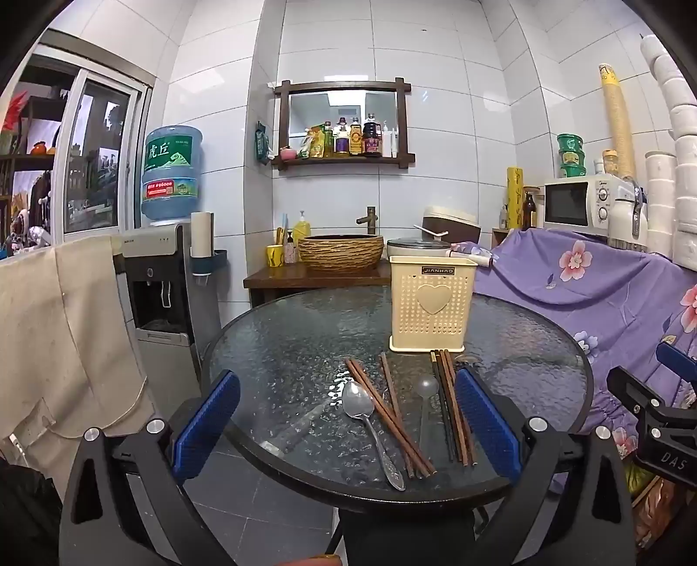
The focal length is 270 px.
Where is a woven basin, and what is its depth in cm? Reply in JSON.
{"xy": [341, 253], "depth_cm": 104.4}
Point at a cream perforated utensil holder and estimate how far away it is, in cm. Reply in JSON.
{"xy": [429, 303], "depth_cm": 41.6}
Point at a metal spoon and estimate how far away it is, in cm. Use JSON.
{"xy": [370, 427], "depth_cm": 27.1}
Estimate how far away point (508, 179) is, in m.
1.209
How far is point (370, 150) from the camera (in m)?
1.212
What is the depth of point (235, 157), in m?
0.970
